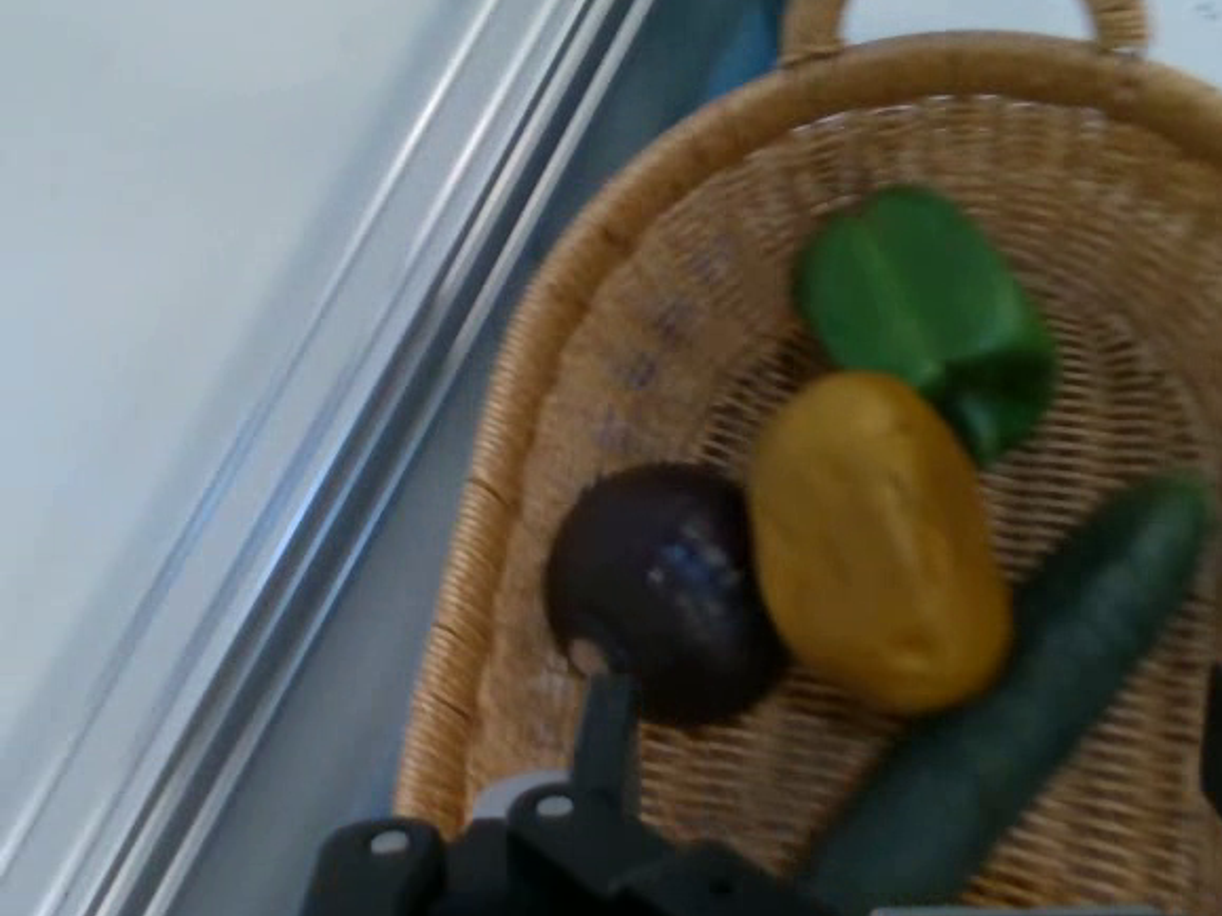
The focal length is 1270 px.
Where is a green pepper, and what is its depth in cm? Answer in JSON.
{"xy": [908, 292], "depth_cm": 38.7}
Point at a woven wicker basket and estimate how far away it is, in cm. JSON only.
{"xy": [1174, 233], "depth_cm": 41.0}
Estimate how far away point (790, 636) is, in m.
0.355
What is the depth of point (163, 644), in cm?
51.9
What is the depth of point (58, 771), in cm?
47.8
